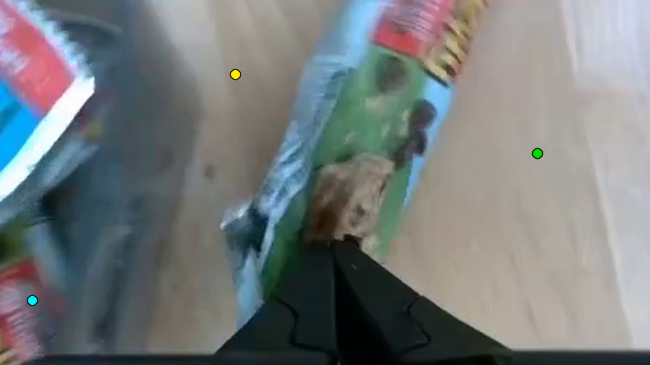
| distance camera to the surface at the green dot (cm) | 13.1 |
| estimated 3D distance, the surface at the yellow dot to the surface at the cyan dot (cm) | 8.1 |
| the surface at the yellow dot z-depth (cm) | 12.1 |
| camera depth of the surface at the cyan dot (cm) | 11.3 |
